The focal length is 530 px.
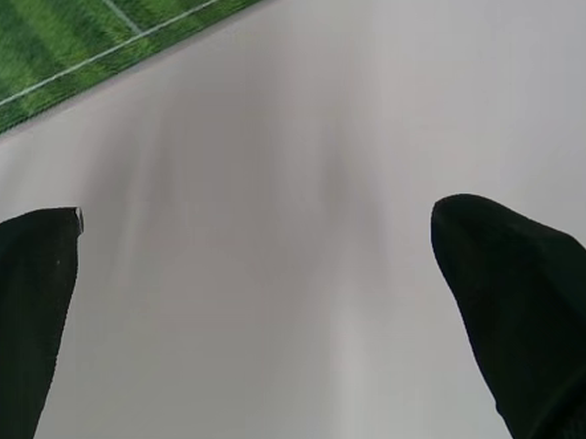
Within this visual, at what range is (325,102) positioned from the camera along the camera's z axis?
213 mm

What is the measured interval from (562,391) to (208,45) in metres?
0.19

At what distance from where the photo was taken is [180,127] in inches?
7.76

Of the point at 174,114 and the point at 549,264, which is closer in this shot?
the point at 549,264

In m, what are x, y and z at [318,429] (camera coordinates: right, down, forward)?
(0.007, 0.057, 0.150)

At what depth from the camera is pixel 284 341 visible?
0.532ft

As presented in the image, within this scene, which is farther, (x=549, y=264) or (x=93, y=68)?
(x=93, y=68)

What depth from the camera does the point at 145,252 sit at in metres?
0.17

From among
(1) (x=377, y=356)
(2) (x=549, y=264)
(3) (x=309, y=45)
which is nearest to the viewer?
(2) (x=549, y=264)

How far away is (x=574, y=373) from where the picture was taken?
0.07 metres

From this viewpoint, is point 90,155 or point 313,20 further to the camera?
point 313,20

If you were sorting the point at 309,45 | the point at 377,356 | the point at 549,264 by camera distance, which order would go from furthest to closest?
the point at 309,45 > the point at 377,356 > the point at 549,264

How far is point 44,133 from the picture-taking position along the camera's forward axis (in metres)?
0.18

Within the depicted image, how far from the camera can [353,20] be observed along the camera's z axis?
240mm

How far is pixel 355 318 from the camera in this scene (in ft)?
0.55

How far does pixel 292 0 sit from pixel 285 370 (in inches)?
6.72

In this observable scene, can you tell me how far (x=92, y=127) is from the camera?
0.624ft

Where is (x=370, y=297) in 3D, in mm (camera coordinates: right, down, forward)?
(24, 24, 172)

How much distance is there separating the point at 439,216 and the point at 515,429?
3.7 centimetres

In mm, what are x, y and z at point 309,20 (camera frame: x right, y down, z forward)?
(8, -92, 238)

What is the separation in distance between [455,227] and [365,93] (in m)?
0.13

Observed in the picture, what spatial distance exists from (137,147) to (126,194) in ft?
0.07
